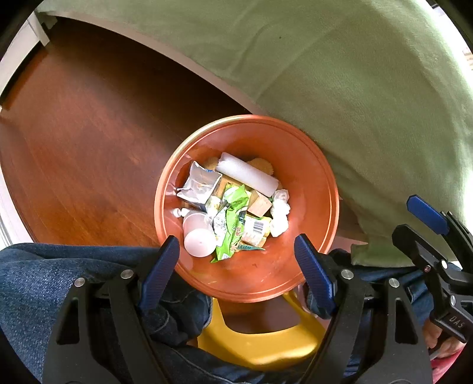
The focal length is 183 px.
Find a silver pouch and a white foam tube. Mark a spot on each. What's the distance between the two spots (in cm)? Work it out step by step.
Silver pouch: pixel (199, 184), depth ≈ 25.0 cm
White foam tube: pixel (246, 176), depth ≈ 31.3 cm
Gap across the image ≈ 7.1 cm
Depth gap = 31.3 - 25.0 = 6.3 cm
Distance = √(gap across the image² + depth gap²) = √(7.1² + 6.3²) = 9.5 cm
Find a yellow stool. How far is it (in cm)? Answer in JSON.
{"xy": [257, 345], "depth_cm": 24.9}
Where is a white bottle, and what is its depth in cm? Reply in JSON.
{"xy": [199, 236], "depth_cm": 23.5}
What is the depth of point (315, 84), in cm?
14.2
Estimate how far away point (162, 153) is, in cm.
42.5
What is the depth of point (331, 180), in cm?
22.7
